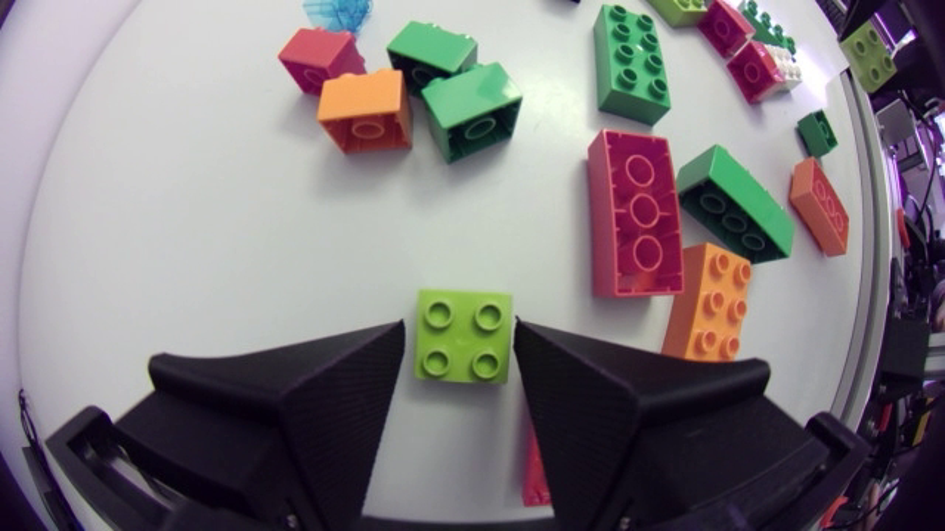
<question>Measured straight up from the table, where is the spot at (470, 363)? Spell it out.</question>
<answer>two centimetres</answer>
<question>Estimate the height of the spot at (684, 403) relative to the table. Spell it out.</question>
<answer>eight centimetres</answer>
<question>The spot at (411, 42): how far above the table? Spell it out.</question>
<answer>three centimetres</answer>
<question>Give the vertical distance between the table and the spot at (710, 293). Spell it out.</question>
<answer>two centimetres</answer>
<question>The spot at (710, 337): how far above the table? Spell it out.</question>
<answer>two centimetres</answer>
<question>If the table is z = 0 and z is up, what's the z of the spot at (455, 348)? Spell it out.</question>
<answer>two centimetres</answer>
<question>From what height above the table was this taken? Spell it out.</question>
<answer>thirteen centimetres</answer>
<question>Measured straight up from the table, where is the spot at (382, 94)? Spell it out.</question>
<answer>three centimetres</answer>
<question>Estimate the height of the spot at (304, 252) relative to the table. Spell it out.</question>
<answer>zero centimetres</answer>
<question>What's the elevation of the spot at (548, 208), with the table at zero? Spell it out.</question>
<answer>zero centimetres</answer>
